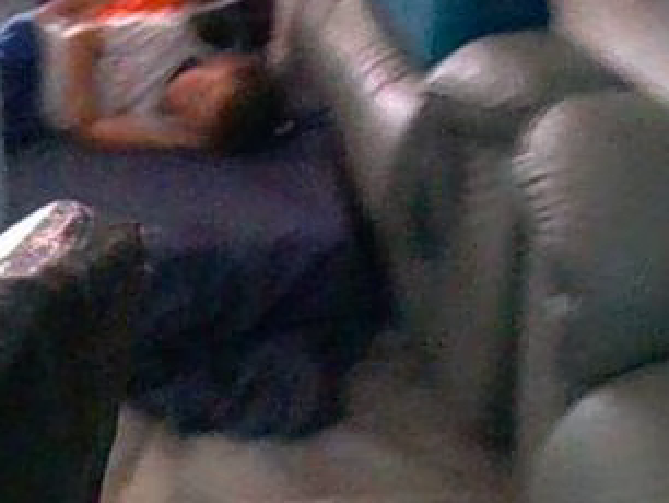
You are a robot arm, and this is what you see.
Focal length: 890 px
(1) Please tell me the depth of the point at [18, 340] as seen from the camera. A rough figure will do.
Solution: Approx. 7 centimeters.
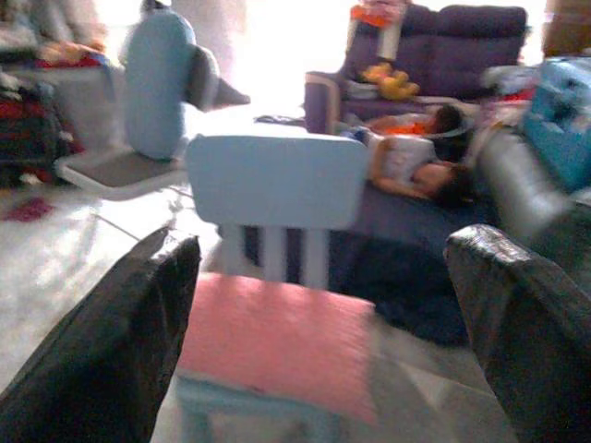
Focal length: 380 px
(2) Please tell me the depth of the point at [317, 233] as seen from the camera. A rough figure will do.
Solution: Approx. 76 centimeters.
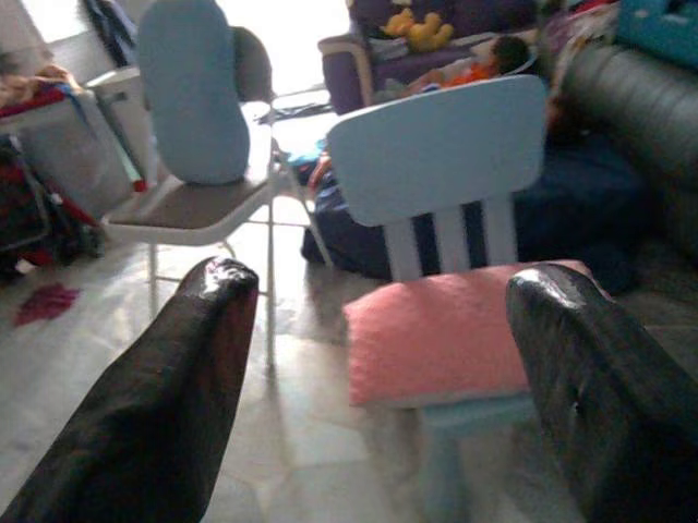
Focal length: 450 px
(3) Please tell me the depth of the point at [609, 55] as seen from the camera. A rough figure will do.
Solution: Approx. 129 centimeters.
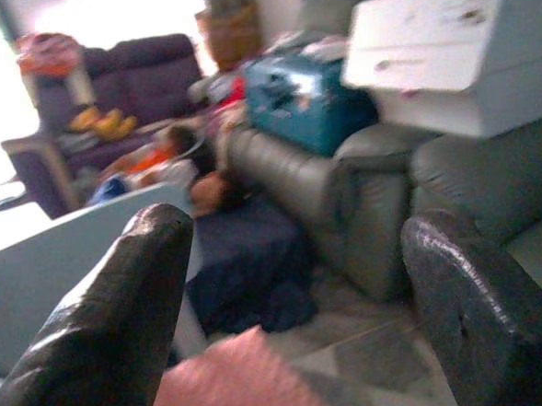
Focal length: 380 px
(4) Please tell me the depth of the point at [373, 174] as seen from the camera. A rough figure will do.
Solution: Approx. 89 centimeters.
